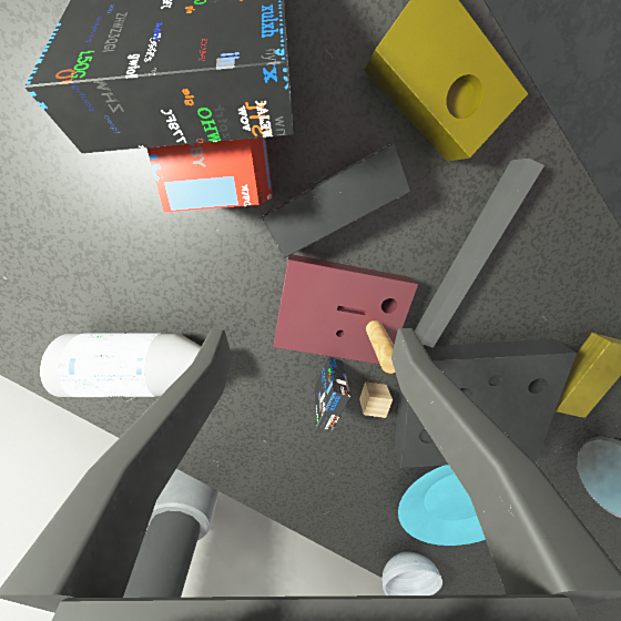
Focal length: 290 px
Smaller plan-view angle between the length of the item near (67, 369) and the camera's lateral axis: 1 degree
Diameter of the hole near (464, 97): 24 mm
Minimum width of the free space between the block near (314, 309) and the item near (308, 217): 6 mm
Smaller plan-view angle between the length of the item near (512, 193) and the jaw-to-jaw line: 69 degrees
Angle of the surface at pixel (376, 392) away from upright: 1 degree
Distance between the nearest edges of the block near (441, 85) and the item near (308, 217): 29 mm
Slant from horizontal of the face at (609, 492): 90 degrees
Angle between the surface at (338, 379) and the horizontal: 90 degrees
